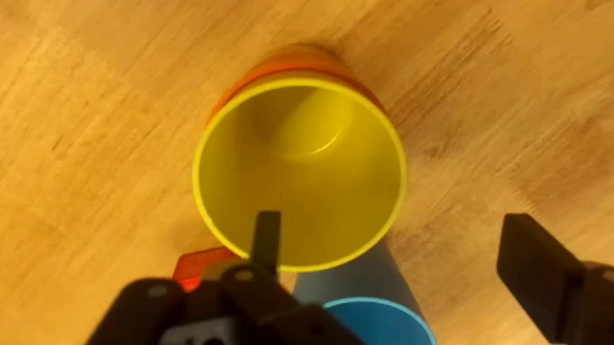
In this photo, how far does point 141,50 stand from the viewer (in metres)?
0.273

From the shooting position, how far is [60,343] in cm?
36.1

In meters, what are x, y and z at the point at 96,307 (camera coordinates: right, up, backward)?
(-0.142, -0.091, -0.347)

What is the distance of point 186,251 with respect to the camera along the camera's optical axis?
0.328 meters

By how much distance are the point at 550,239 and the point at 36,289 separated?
320 millimetres

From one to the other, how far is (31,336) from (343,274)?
0.780 feet

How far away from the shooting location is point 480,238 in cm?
32.5

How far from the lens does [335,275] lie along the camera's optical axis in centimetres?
26.7

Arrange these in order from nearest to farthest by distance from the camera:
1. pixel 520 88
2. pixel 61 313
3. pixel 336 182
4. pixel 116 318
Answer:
1. pixel 116 318
2. pixel 336 182
3. pixel 520 88
4. pixel 61 313

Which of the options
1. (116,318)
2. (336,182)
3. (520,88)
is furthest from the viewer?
(520,88)

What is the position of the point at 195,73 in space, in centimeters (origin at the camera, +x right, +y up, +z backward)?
(-5.9, 5.3, -27.8)

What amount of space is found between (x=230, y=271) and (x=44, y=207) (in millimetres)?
240

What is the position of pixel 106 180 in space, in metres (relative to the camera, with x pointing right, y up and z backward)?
(-0.119, -0.005, -0.306)

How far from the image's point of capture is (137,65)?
0.908ft

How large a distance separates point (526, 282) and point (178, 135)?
0.205m

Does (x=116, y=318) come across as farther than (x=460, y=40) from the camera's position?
No

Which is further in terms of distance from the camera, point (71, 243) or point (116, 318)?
point (71, 243)

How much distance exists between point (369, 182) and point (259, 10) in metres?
0.106

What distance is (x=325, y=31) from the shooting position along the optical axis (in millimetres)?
270

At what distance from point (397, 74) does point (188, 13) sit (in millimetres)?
113

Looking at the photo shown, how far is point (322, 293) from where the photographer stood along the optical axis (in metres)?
0.255

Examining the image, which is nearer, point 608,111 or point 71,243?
point 608,111

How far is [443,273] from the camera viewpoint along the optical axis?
0.336m
